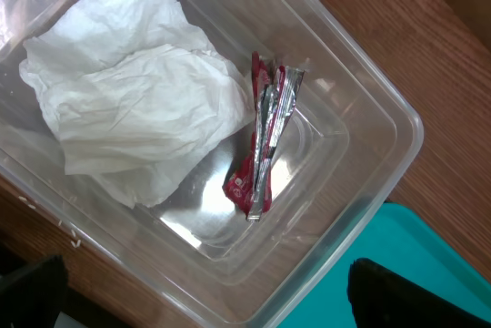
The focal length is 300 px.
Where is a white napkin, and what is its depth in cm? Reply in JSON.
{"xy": [128, 74], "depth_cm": 22.5}
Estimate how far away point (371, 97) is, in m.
0.19
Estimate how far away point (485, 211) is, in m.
0.32
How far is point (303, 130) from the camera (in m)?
0.28
